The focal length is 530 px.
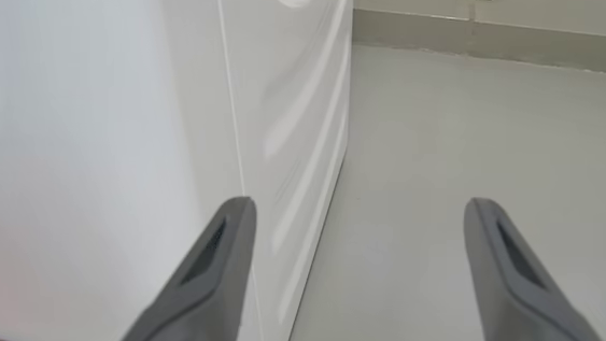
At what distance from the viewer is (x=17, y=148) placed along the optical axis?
26.5 centimetres

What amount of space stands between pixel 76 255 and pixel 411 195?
1.680 ft

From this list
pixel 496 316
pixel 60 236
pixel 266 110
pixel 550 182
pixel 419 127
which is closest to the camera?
pixel 496 316

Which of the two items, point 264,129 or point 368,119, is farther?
point 368,119

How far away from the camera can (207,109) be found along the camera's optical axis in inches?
10.08

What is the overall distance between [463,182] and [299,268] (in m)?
0.330

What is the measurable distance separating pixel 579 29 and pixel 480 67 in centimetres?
19.9

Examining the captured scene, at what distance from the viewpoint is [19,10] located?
8.38 inches

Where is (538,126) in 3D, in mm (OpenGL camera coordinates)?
(398, 75, -864)

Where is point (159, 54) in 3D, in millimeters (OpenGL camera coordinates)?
(-56, 46, -212)

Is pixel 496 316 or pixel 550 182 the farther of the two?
pixel 550 182

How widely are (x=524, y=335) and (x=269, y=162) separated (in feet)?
1.009

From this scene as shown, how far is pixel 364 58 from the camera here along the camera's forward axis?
1037mm

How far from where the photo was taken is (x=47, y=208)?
0.290m

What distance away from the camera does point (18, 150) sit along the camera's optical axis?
0.871 feet

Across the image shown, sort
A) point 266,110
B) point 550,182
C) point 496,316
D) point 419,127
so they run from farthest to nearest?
point 419,127
point 550,182
point 266,110
point 496,316

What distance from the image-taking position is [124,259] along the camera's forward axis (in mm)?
305

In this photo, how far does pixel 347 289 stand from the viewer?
0.617 meters

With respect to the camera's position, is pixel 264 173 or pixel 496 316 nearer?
pixel 496 316

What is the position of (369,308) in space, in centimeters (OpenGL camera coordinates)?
(7.6, -15.7, -59.6)

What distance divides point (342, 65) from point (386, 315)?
31.3 cm

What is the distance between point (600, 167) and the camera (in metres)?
0.776

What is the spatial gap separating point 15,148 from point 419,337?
445mm
